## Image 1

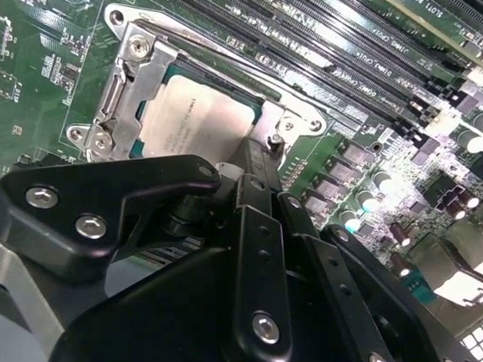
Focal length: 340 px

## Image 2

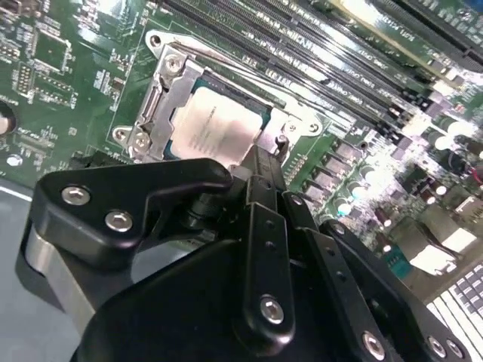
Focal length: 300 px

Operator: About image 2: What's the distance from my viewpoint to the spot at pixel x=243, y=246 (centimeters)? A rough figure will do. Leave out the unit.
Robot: 8
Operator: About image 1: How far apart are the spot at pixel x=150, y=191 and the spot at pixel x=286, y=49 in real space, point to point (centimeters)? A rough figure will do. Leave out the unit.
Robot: 8
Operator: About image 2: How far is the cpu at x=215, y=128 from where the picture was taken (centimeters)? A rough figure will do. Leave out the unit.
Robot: 16
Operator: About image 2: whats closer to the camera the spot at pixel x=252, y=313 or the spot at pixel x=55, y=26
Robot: spot at pixel x=252, y=313
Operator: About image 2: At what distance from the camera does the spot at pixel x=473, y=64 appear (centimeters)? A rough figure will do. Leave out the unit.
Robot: 14
